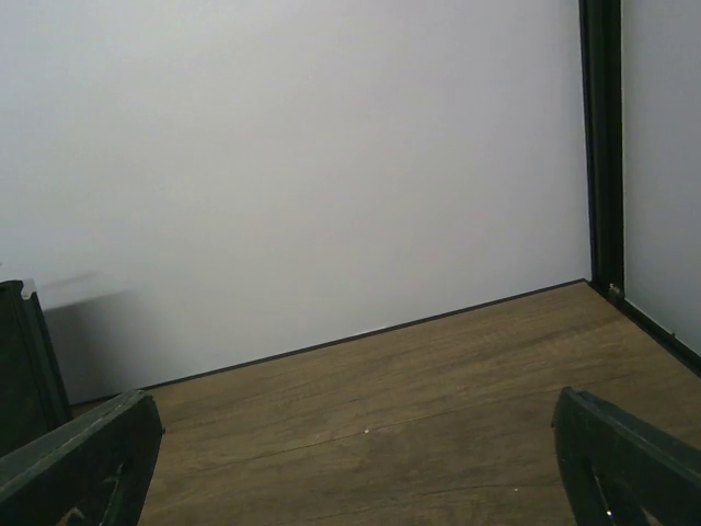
What depth would a depth sensor at the camera report for the surface at (508, 145) in metres?
0.522 meters or so.
Which is closer to the camera if you compare the surface at (642, 335) and the surface at (344, 339)?
The surface at (642, 335) sits closer.
Not the pixel distance, the real one: how far is the surface at (642, 335) from the surface at (370, 364) in metres?
About 0.292 meters apart.
Check whether the distance from the camera to the surface at (267, 381) is below 0.33 meters. Answer yes or no.
no
Give me the depth of the surface at (610, 181). Give it in metres.
Around 0.516 meters.
depth of the surface at (370, 364)
Give it in metres.
It's roughly 0.520 meters from the lens.
